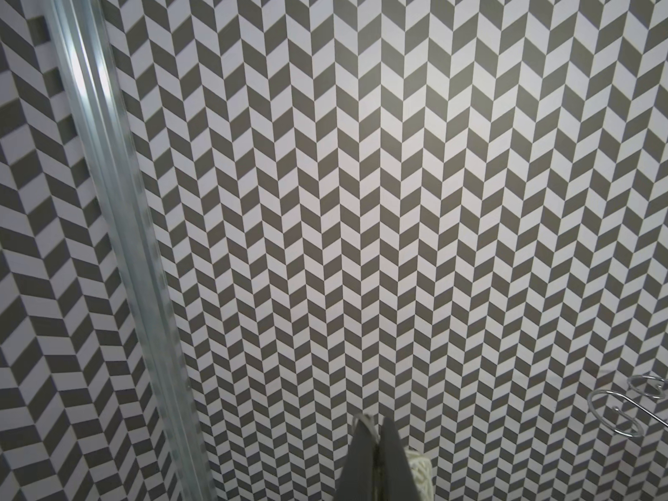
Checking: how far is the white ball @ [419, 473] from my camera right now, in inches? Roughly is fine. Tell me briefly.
The white ball @ [419, 473] sits 3 inches from the camera.
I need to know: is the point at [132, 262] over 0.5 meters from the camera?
no
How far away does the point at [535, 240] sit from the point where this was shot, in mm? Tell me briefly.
Looking through the camera, the point at [535, 240] is about 360 millimeters away.
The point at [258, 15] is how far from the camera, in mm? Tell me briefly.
From where the picture was taken, the point at [258, 15] is about 338 millimeters away.
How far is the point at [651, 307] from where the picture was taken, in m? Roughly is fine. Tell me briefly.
In this image, the depth of the point at [651, 307] is roughly 0.36 meters.
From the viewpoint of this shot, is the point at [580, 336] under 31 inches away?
yes
